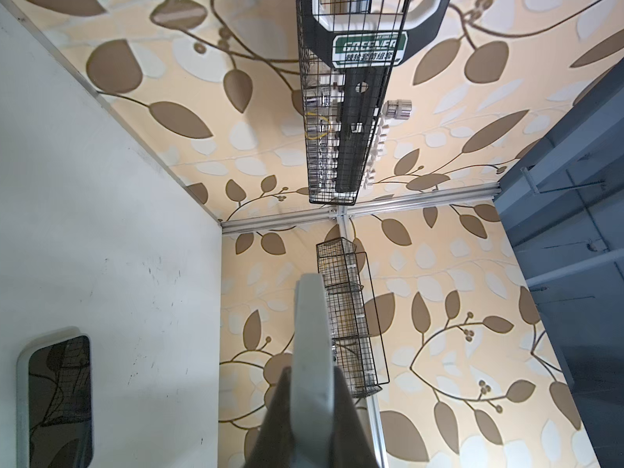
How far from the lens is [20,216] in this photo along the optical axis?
283 millimetres

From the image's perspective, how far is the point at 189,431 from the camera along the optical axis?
1.758ft

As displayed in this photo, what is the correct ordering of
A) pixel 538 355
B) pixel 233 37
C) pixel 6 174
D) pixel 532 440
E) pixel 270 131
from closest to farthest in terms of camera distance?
pixel 6 174, pixel 233 37, pixel 270 131, pixel 532 440, pixel 538 355

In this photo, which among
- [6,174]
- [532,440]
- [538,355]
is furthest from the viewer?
[538,355]

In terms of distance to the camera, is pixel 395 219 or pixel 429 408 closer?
pixel 429 408

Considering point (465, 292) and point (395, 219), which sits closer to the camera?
point (465, 292)

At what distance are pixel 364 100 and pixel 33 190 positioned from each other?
39.6 cm

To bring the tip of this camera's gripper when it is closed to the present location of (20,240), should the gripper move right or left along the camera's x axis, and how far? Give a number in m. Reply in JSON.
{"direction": "left", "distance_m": 0.313}

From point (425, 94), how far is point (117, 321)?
0.66 m

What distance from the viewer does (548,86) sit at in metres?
0.54

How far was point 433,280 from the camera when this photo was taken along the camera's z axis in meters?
0.81

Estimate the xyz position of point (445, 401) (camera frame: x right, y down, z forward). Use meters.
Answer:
(0.355, 0.418, 0.695)

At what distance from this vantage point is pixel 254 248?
899 millimetres

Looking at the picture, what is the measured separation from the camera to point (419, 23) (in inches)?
9.30

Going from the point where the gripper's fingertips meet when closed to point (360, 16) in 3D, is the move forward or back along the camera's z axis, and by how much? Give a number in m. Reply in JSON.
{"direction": "forward", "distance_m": 0.136}

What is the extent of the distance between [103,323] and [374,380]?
0.61 m

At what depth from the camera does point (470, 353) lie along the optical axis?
2.400 feet

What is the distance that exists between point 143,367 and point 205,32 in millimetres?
501

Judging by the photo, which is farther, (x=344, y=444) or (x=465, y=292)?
(x=465, y=292)

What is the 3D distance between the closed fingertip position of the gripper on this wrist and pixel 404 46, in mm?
291

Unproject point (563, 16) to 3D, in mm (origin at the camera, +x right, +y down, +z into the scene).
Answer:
(400, -324, 414)

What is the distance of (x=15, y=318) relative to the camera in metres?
0.27

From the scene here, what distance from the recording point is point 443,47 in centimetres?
43.6

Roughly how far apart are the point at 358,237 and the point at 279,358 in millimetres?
430

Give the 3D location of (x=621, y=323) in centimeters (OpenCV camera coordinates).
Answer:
(268.9, 72.2, 226.1)

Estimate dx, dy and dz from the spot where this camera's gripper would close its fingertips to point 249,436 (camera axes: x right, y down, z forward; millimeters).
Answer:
(-170, 462, 610)

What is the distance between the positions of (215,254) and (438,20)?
2.347 feet
